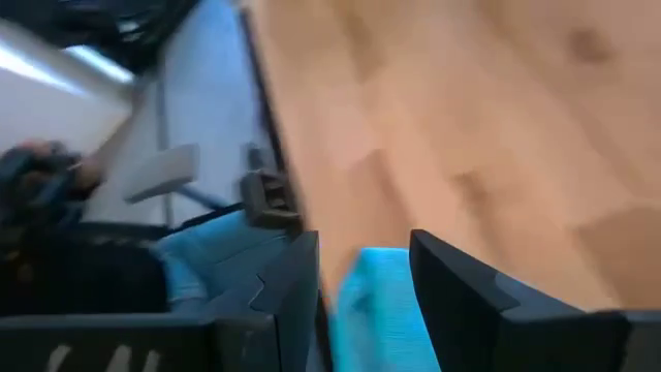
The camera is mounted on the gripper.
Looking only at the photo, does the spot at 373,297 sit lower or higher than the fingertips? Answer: lower
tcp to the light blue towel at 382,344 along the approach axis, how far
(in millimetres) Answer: 87
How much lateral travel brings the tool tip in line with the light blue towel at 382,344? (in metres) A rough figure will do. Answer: right: 0.02
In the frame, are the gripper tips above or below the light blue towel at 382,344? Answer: above
